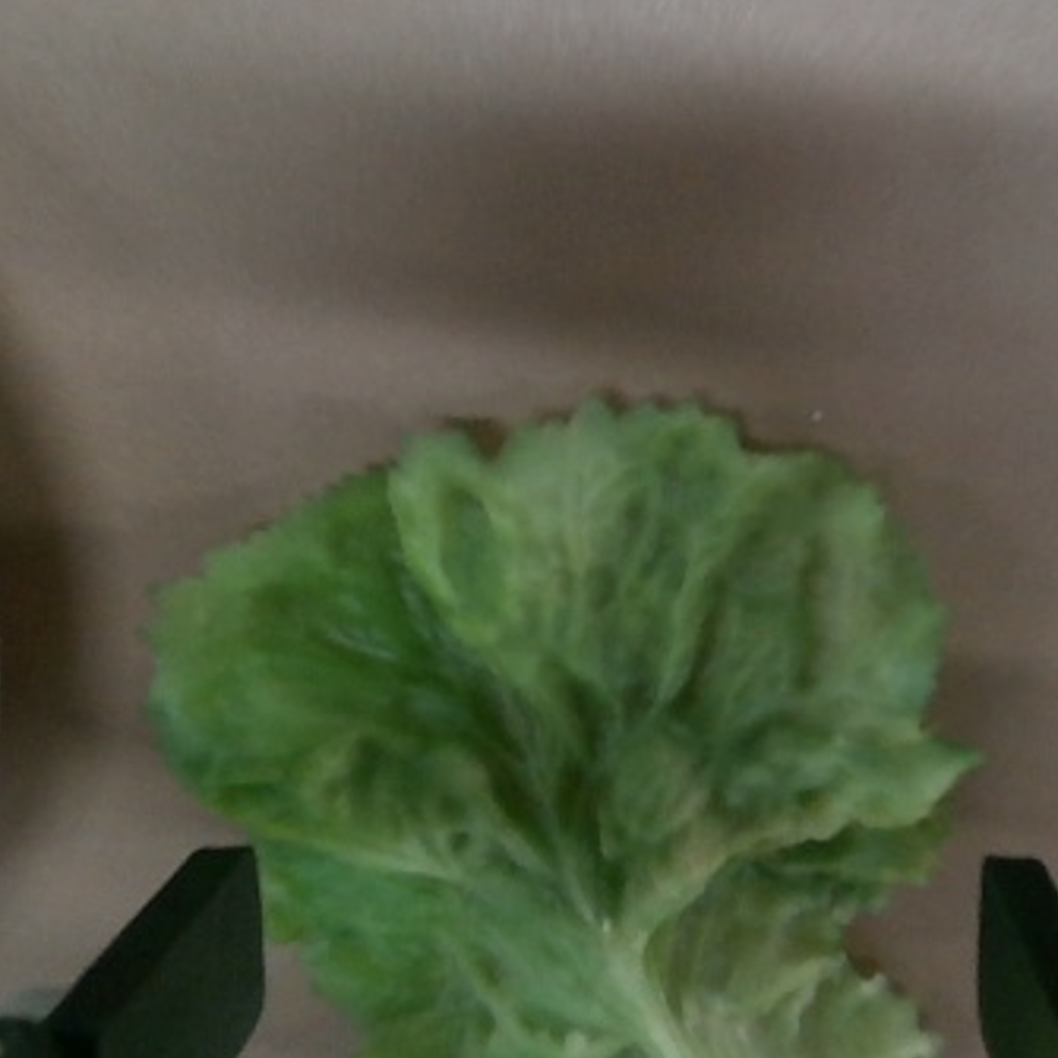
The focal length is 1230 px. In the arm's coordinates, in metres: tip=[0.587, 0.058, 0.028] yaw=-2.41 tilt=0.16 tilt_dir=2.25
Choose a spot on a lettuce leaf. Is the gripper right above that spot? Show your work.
Lettuce leaf: at (582, 769)
Spot straight below the gripper: (636, 832)
Gap right in the picture ≈ -0.008 m
Gap up in the picture ≈ 0.008 m
Picture right, in the arm's axes = (cos(yaw), sin(yaw)) = (cos(-2.41), sin(-2.41)) = (-0.744, -0.668)
Picture up, in the arm's axes = (-sin(yaw), cos(yaw)) = (0.668, -0.744)
Move = gap right * picture right + gap up * picture up = -0.008 * (-0.744, -0.668) + 0.008 * (0.668, -0.744) = (0.011, -0.001) m
Target = tip + move = (0.587, 0.058) + (0.011, -0.001) = (0.598, 0.057) m
Length of the move = sqrt(0.011^2 + (-0.001)^2) = 0.011 m
Lined up (within 0.02 m)? 0.011 < 0.02, so yes
